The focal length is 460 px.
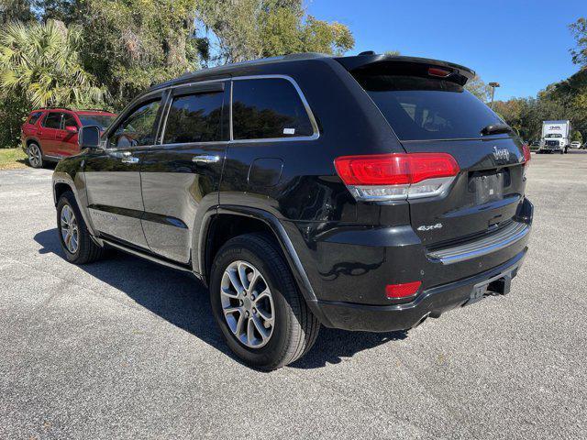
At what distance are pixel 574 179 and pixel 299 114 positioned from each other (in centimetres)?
1502

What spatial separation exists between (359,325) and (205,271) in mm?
1294

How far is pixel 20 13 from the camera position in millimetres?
26156

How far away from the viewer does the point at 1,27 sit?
73.4ft

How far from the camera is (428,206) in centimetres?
237

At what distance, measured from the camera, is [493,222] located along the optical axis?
2.87 m

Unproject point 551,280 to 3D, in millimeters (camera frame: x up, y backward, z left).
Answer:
(-604, -4551, -2558)

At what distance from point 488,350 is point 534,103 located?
269 ft

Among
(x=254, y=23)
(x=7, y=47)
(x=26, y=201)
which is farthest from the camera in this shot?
(x=254, y=23)

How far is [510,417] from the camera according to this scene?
2.44 m

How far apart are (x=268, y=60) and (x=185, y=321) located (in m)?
2.08

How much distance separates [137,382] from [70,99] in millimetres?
17561

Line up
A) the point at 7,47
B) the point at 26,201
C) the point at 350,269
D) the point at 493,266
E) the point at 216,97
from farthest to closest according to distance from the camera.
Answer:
the point at 7,47
the point at 26,201
the point at 216,97
the point at 493,266
the point at 350,269

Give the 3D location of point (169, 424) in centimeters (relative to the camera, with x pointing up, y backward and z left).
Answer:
(-107, -241, 65)

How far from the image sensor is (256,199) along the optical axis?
107 inches

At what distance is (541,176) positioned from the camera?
51.7 ft

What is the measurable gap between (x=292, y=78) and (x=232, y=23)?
884 inches

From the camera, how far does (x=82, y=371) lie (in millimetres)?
2916

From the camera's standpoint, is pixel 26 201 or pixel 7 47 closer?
pixel 26 201

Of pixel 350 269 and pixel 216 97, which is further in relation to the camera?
pixel 216 97

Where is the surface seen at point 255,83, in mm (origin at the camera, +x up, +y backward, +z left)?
(895, -3018, 250)

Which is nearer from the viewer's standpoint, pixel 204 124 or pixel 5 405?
pixel 5 405

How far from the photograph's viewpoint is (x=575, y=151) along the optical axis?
5066cm
